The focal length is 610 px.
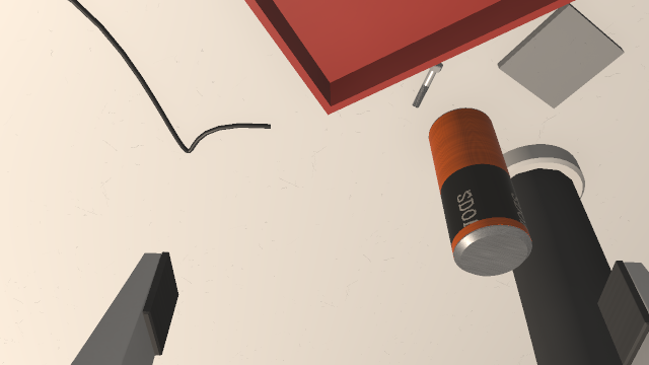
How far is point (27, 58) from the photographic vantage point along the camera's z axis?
45.3 cm

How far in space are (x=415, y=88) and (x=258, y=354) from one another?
1.415ft

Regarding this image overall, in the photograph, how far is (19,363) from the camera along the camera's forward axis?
2.513 ft

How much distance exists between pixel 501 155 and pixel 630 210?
206mm

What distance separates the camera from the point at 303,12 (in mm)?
426

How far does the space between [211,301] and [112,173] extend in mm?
208

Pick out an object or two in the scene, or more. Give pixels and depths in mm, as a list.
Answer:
- bolt [427, 84]: 465 mm
- can [478, 195]: 418 mm
- tile [560, 56]: 450 mm

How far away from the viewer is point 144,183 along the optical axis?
0.546 meters

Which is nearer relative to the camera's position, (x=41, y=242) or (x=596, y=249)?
(x=596, y=249)

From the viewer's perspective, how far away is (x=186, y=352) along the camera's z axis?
752 mm

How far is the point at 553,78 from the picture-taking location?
0.464m

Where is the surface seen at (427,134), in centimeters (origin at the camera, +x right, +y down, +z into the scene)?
(8.7, -4.1, 51.0)

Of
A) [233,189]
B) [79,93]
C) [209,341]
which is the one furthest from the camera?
[209,341]

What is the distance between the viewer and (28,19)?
0.431 meters

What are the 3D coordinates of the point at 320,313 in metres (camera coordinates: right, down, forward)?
(-0.004, 0.151, 0.697)

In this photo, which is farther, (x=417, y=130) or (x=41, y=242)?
(x=41, y=242)

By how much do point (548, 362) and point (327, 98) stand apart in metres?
0.236

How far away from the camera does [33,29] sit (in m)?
0.436
